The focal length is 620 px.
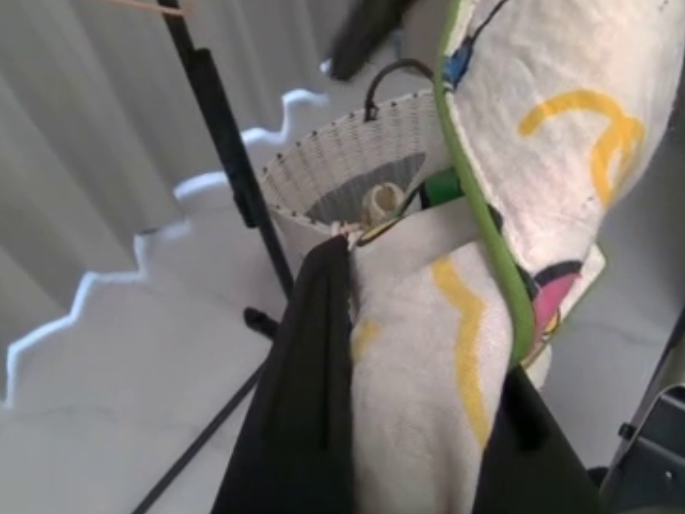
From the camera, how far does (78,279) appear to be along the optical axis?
146.6 cm

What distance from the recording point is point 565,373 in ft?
3.913

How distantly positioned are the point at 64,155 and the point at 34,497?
70.0 centimetres

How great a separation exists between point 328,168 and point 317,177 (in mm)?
27

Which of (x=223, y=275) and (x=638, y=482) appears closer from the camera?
(x=638, y=482)

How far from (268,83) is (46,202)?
687 millimetres

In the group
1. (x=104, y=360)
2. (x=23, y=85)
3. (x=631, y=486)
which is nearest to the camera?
(x=631, y=486)

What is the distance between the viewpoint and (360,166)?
1.156 metres

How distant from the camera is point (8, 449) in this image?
1249 mm

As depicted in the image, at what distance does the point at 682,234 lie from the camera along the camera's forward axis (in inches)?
53.55

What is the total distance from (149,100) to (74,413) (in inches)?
28.08

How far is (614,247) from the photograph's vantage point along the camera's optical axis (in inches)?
53.79

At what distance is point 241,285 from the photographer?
1440 mm

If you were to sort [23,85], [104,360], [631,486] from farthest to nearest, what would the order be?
[104,360], [23,85], [631,486]

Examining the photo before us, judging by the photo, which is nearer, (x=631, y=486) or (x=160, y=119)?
(x=631, y=486)

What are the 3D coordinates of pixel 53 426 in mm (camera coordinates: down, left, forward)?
(363, 617, 1270)

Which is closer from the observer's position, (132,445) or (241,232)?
(132,445)

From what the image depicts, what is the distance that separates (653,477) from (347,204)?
0.895 m

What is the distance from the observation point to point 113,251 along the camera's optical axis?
1.467 meters

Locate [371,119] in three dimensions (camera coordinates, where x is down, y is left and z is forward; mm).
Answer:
(-239, -51, 1082)

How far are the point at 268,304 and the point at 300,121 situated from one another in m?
0.655

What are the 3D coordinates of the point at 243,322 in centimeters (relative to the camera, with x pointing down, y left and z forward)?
(15.1, 22.3, 137.1)

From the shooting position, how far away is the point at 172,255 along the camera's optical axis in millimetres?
1536
